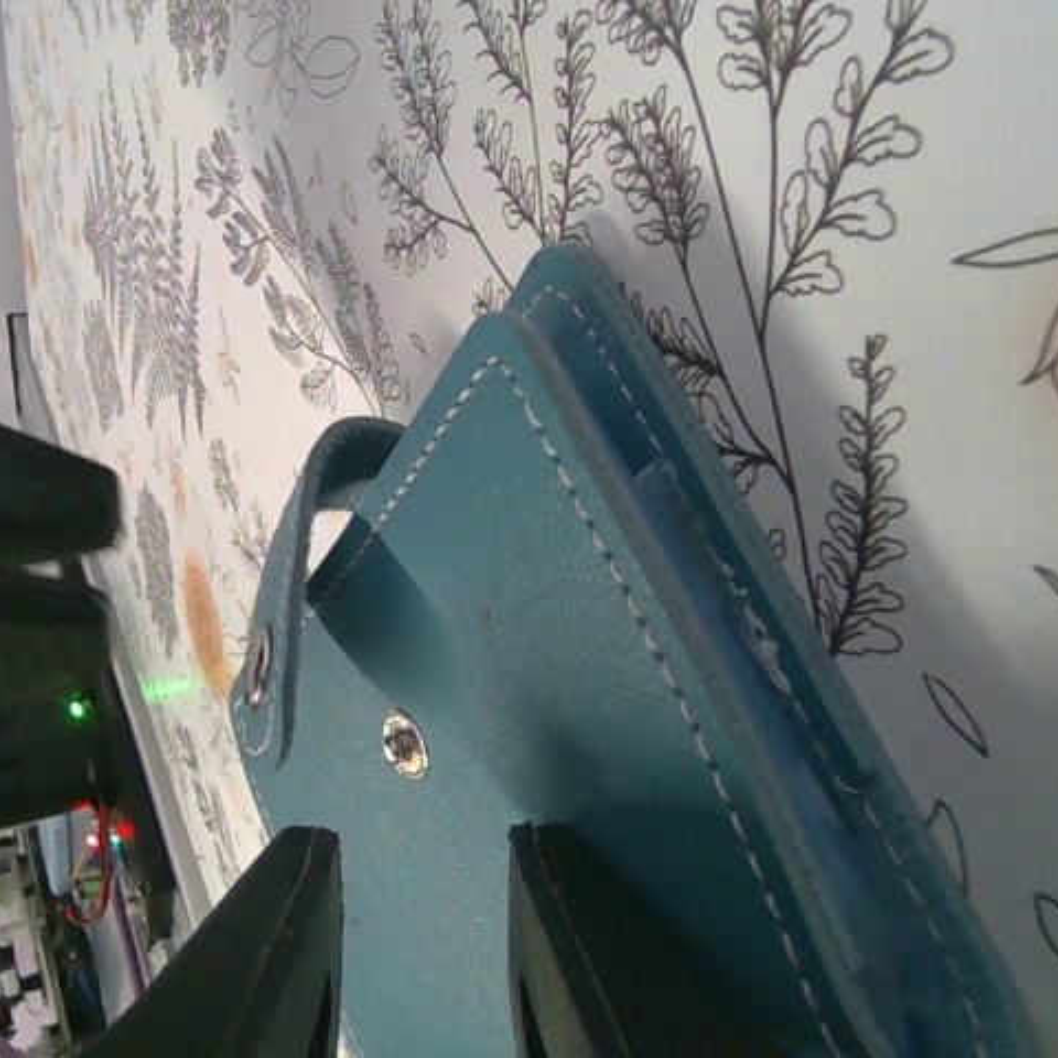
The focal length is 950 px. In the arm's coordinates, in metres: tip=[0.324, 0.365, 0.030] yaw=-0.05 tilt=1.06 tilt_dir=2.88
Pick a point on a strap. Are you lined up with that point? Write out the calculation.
Strap: pixel (349, 457)
Spot straight below the gripper: (499, 854)
Error right in the image ≈ -0.038 m
Error up in the image ≈ 0.036 m
Image right, in the arm's axes = (cos(yaw), sin(yaw)) = (cos(-0.05), sin(-0.05)) = (0.999, -0.050)
Image up, in the arm's axes = (-sin(yaw), cos(yaw)) = (0.050, 0.999)
Move = error right × image right + error up × image up = -0.038 × (0.999, -0.050) + 0.036 × (0.050, 0.999) = (-0.036, 0.038) m
New position = tip + move = (0.324, 0.365) + (-0.036, 0.038) = (0.288, 0.403) m
Length of the move = √((-0.036)² + 0.038²) = 0.052 m
Lined up (within 0.02 m)? 0.052 ≥ 0.02, so no
